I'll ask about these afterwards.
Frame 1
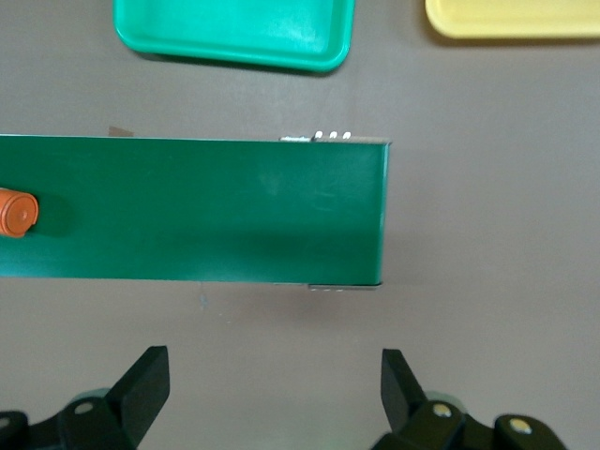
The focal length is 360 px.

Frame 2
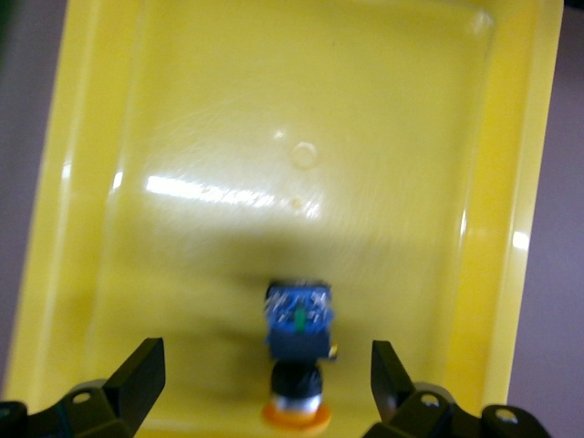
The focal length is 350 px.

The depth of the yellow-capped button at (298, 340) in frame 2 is seven inches.
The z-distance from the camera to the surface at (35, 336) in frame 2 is seven inches.
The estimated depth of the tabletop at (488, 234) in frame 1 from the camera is eighteen inches.
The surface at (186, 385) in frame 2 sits eight inches from the camera.
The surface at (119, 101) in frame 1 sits seventeen inches from the camera.
